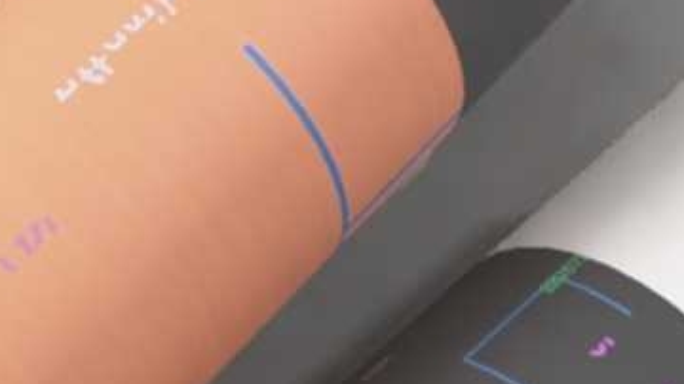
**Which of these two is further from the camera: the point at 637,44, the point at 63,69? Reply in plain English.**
the point at 637,44

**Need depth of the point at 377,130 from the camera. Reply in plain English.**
Depth: 0.475 m.

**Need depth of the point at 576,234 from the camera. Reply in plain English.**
0.525 m or so.

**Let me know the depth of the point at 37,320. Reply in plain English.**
Maybe 0.436 m.

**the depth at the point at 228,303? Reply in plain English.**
Depth: 0.462 m.

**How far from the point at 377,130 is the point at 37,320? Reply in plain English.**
Roughly 0.075 m in a straight line.

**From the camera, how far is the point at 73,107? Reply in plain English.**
0.449 m from the camera.

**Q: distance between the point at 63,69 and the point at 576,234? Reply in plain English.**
Somewhere around 0.121 m.

